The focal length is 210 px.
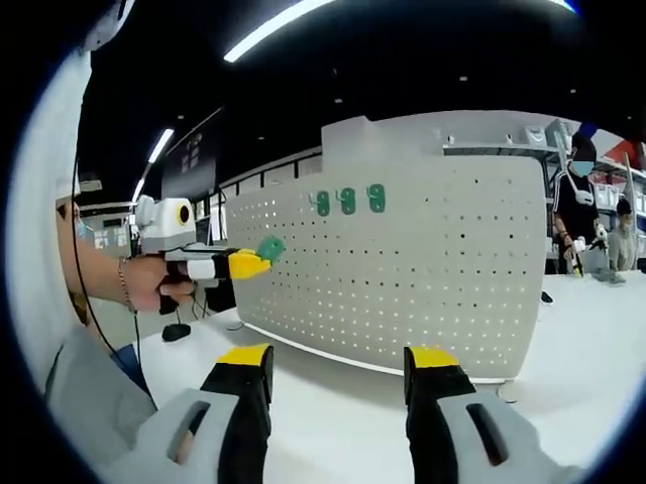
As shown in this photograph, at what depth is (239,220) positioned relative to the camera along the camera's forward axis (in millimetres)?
521

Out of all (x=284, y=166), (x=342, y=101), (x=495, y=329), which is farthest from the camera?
(x=284, y=166)

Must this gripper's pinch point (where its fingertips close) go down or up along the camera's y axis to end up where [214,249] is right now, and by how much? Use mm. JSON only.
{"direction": "up", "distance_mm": 53}

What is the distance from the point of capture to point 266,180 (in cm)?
448.7

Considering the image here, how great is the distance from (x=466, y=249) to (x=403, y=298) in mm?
127

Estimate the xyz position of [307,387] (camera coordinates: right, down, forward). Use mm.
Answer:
(-49, 251, 321)

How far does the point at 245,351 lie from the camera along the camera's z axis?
9.1cm

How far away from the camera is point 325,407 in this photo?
0.886ft

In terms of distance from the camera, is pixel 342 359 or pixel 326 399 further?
pixel 342 359

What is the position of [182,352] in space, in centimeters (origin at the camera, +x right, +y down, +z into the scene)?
(-38.2, 26.3, 38.7)

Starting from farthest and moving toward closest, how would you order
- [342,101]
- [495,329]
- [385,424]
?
1. [342,101]
2. [495,329]
3. [385,424]

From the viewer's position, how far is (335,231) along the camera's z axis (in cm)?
37.3

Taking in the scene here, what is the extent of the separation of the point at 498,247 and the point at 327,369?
0.373 metres

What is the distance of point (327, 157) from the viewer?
296.0 centimetres

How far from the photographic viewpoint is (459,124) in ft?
6.773

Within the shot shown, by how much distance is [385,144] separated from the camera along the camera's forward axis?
266.3 centimetres

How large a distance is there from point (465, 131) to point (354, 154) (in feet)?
5.156

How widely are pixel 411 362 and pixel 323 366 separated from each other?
0.361 m

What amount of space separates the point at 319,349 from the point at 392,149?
2.806m

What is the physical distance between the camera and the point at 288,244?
17.17 inches

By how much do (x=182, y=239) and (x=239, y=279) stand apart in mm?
350

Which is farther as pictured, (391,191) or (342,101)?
(342,101)

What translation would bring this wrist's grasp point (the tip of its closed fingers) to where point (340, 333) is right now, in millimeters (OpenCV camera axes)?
(1, 112, 268)

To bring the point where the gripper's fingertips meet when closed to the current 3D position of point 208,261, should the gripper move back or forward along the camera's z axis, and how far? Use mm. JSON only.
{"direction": "forward", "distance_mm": 78}

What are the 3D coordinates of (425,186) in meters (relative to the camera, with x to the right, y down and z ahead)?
(0.133, -0.091, 0.285)

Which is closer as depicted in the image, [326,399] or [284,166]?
[326,399]

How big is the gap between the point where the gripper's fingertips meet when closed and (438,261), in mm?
218
